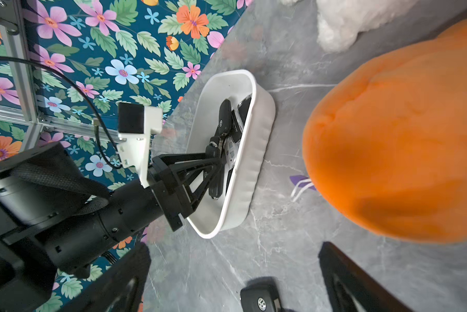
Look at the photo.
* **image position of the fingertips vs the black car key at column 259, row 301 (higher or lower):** higher
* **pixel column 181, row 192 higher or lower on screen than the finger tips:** higher
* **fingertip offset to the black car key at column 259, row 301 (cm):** 4.0 to the right / 17.3 down / 5.8 forward
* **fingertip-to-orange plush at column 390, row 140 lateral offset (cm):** 8.6 to the right
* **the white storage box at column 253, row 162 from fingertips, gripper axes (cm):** 3.5 to the right / 4.0 down / 16.3 forward
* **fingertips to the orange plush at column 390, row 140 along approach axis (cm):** 2.5
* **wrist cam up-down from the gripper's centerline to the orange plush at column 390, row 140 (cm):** 5.1 up
